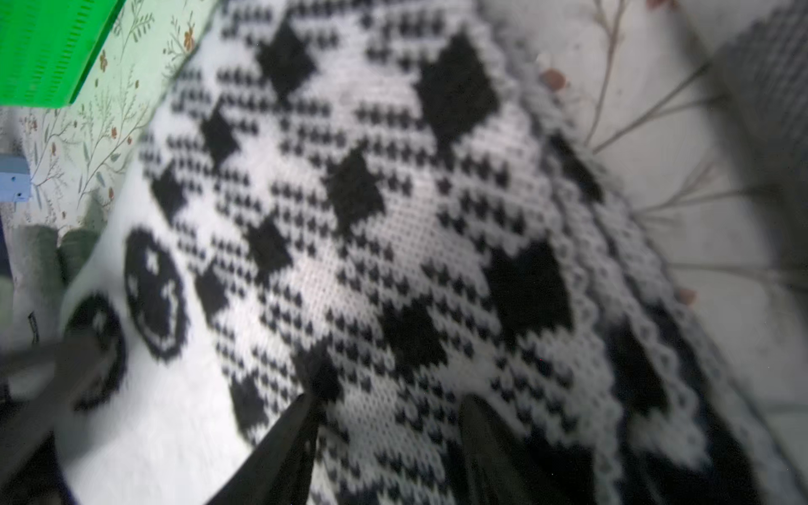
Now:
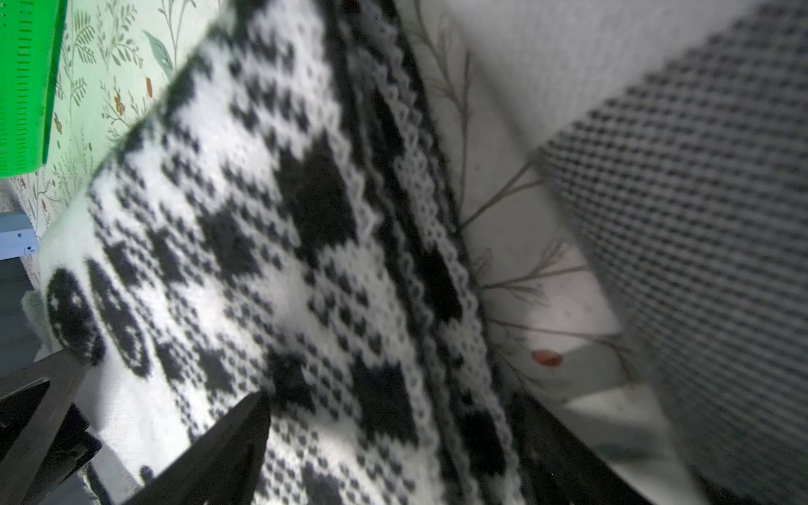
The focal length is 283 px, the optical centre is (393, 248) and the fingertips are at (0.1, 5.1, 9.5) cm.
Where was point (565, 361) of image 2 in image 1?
[701, 300]
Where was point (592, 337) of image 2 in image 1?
[737, 270]
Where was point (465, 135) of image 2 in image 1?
[610, 60]
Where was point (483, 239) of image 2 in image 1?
[616, 166]
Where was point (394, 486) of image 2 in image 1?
[543, 391]
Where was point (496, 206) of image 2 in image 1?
[636, 131]
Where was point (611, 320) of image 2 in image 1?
[766, 250]
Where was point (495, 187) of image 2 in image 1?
[637, 112]
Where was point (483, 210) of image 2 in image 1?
[620, 136]
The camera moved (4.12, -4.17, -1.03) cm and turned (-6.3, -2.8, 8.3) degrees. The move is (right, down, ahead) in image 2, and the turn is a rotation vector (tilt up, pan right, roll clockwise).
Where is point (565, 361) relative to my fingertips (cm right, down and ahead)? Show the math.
Match in image 1: (701, 300)
Lens distortion: small
With the camera's turn undone = (701, 300) rotated by (6.3, 2.8, -8.3) degrees = (733, 222)
Disparity in x = 733 - 565 = 168 px
Pixels from centre = 733 - 393 = 340 px
Depth = (focal length * move right - pixels from centre * move ahead) / disparity = (283 * 4.12 - 340 * (-1.03)) / 168 = (1165.96 - (-350.2)) / 168 = 1516.16 / 168 = 9.0 cm
Right of the camera ~ 5.5 cm
Down from the camera ~ 3.4 cm
From the fingertips = (right, down, depth) - fingertips = (5.5, 3.4, 9.0) - (0.1, 5.1, 9.5) = (5.4, -1.7, -0.5) cm
Would closing now pinch that exact spot? no
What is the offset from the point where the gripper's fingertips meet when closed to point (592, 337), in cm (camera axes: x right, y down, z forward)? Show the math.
Match in image 1: (737, 270)
Lens distortion: small
With the camera's turn undone = (737, 270) rotated by (6.3, 2.8, -8.3) degrees = (773, 185)
Disparity in x = 773 - 592 = 181 px
Pixels from centre = 773 - 393 = 380 px
Depth = (focal length * move right - pixels from centre * move ahead) / disparity = (283 * 4.12 - 380 * (-1.03)) / 181 = (1165.96 - (-391.4)) / 181 = 1557.36 / 181 = 8.6 cm
Right of the camera ~ 6.1 cm
Down from the camera ~ 2.5 cm
From the fingertips = (right, down, depth) - fingertips = (6.1, 2.5, 8.6) - (0.1, 5.1, 9.5) = (6.0, -2.6, -0.9) cm
Would closing now pinch that exact spot? no
